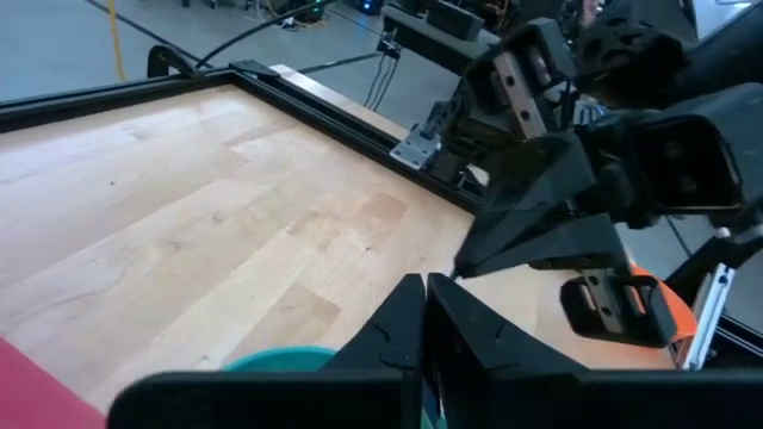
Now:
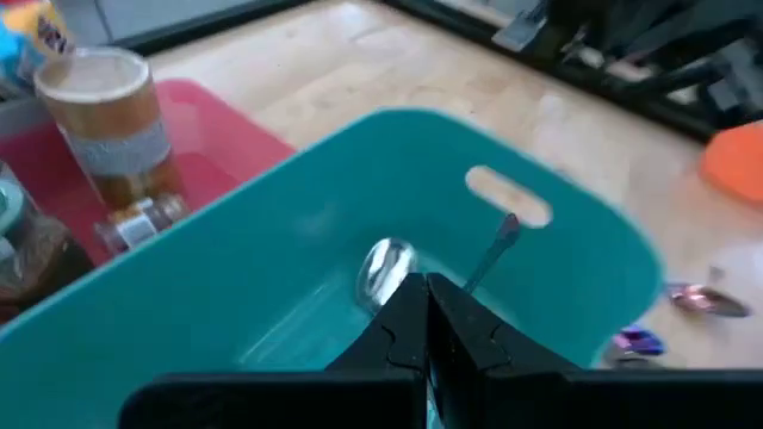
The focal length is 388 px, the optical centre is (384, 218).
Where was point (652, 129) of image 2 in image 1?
hidden
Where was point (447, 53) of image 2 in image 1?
[341, 168]
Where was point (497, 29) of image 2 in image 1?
[394, 143]
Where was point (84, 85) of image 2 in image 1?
out of view
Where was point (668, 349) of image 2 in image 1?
out of view
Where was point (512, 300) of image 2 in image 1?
out of view
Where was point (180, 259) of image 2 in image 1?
out of view
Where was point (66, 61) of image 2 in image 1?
out of view
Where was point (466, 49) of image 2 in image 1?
[362, 164]
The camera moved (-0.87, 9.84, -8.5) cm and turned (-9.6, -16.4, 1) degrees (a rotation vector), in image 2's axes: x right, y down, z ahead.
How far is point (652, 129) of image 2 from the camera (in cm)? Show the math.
Same point in image 1: hidden, so can't triangulate
Depth ≈ 55.7 cm
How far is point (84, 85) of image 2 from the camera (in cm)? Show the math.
Same point in image 1: out of view, so can't triangulate
Depth ≈ 22.6 cm
